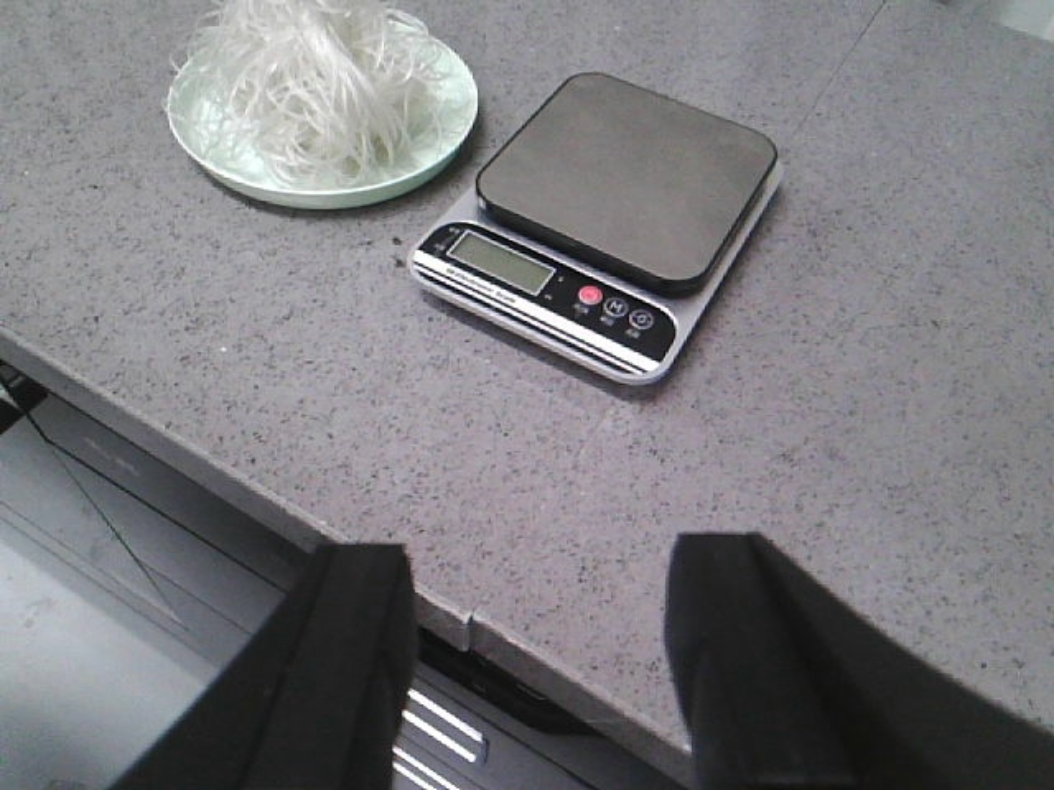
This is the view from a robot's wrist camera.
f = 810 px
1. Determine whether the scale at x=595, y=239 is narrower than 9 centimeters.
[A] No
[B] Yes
A
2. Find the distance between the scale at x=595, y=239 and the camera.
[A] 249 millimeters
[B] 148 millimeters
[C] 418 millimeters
C
